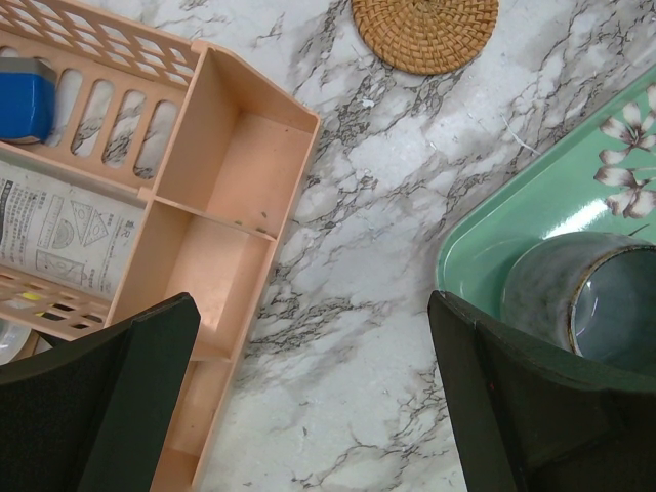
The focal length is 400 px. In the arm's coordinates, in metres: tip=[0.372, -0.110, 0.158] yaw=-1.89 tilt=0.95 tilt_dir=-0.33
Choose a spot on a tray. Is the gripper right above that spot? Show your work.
Tray: pixel (584, 187)
Going straight down, the gripper lands at: (317, 291)
Gap right in the picture ≈ 0.195 m
Gap up in the picture ≈ 0.075 m
Picture right, in the arm's axes = (cos(yaw), sin(yaw)) = (cos(-1.89), sin(-1.89)) = (-0.314, -0.949)
Picture up, in the arm's axes = (-sin(yaw), cos(yaw)) = (0.949, -0.314)
Move = gap right * picture right + gap up * picture up = 0.195 * (-0.314, -0.949) + 0.075 * (0.949, -0.314) = (0.010, -0.209) m
New position = tip + move = (0.372, -0.110) + (0.010, -0.209) = (0.382, -0.319) m
Length of the move = sqrt(0.010^2 + (-0.209)^2) = 0.209 m
Lined up (within 0.02 m)? 0.209 >= 0.02, so no
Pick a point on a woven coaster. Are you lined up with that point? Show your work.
Woven coaster: pixel (422, 36)
Going straight down, the gripper lands at: (317, 291)
Gap right in the picture ≈ 0.076 m
Gap up in the picture ≈ 0.184 m
Picture right, in the arm's axes = (cos(yaw), sin(yaw)) = (cos(-1.89), sin(-1.89)) = (-0.314, -0.949)
Picture up, in the arm's axes = (-sin(yaw), cos(yaw)) = (0.949, -0.314)
Move = gap right * picture right + gap up * picture up = 0.076 * (-0.314, -0.949) + 0.184 * (0.949, -0.314) = (0.151, -0.130) m
New position = tip + move = (0.372, -0.110) + (0.151, -0.130) = (0.523, -0.240) m
Length of the move = sqrt(0.151^2 + (-0.130)^2) = 0.199 m
Lined up (within 0.02 m)? 0.199 >= 0.02, so no
